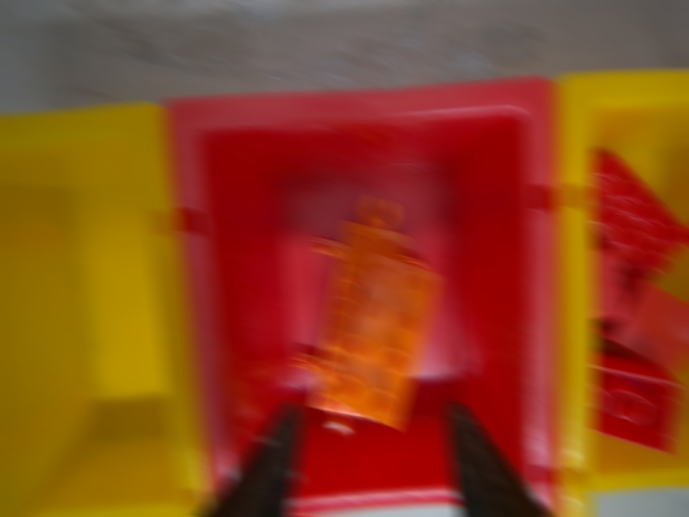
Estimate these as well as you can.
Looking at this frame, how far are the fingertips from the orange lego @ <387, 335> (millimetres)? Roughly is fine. 45 mm.
